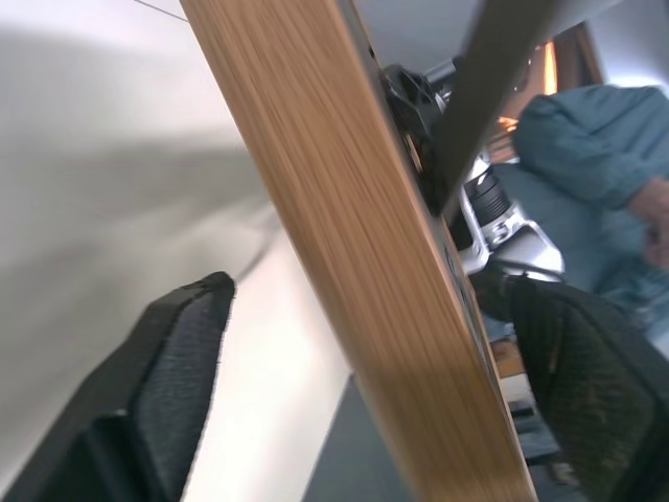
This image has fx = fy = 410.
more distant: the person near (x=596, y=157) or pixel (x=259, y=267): The person near (x=596, y=157).
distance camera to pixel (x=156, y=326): 0.07 m.
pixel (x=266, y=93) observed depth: 0.08 m.
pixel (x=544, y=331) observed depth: 0.08 m.
